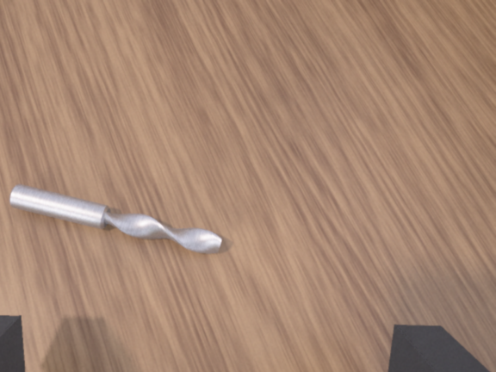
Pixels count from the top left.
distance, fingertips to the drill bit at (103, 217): 2.5 inches
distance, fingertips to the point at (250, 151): 3.5 inches
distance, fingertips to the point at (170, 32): 5.9 inches
